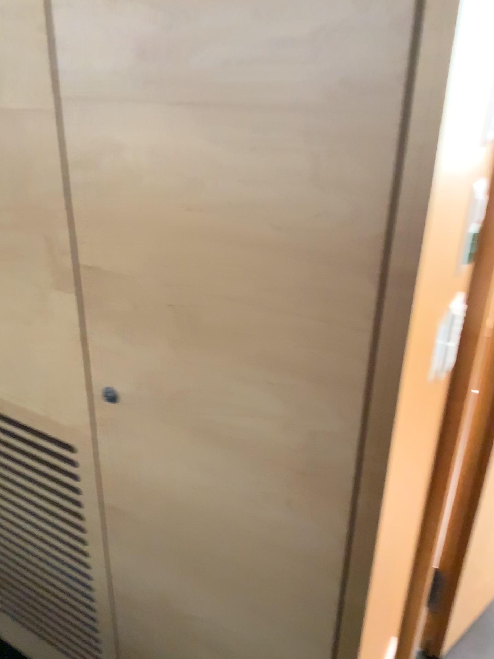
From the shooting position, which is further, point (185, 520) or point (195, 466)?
point (185, 520)

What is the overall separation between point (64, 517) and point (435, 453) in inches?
34.1

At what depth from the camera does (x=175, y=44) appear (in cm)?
70

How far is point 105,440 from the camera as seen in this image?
107cm

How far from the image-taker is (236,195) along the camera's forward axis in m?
0.74

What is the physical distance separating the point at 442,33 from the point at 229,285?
0.40m

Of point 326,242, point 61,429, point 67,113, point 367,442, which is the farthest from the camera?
point 61,429

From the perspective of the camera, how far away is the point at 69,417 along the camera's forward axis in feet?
3.64

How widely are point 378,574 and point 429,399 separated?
1.16 feet

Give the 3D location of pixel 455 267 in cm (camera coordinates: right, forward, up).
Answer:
(36, 93, 9)

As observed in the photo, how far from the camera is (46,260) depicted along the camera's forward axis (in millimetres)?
977

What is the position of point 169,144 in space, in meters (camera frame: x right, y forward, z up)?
(-0.11, 0.76, 0.25)

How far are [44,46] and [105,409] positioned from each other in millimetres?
618

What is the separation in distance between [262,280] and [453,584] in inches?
49.6

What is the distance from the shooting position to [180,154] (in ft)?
2.48

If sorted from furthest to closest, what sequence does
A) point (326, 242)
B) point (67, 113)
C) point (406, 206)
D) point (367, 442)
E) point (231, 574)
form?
point (231, 574) > point (67, 113) > point (367, 442) > point (326, 242) > point (406, 206)

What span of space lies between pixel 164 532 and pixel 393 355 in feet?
2.08

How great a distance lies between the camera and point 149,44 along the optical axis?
0.72 metres

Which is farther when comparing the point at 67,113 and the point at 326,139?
the point at 67,113

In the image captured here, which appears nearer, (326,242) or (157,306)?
(326,242)

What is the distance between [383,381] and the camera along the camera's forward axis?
72cm

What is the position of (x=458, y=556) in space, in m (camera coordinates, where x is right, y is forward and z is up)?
(0.60, 1.54, -0.66)

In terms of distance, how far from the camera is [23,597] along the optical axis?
1524mm
